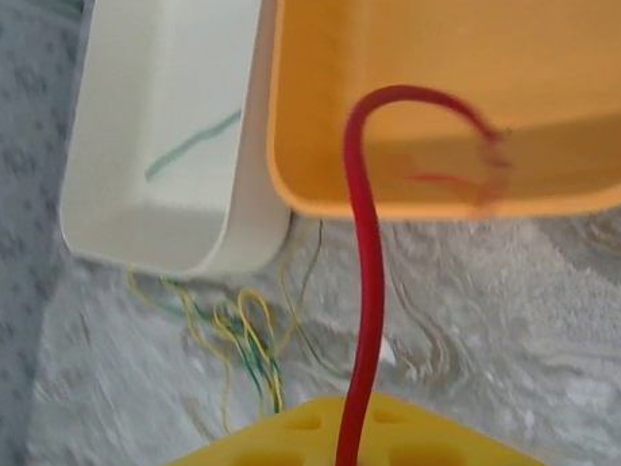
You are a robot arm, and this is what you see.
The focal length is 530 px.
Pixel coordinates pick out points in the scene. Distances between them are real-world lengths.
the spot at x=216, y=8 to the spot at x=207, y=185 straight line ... 18.2 cm
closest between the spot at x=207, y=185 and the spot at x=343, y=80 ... The spot at x=343, y=80
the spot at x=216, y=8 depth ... 52.7 cm
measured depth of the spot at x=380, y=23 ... 38.5 cm
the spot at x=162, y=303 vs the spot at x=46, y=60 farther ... The spot at x=46, y=60
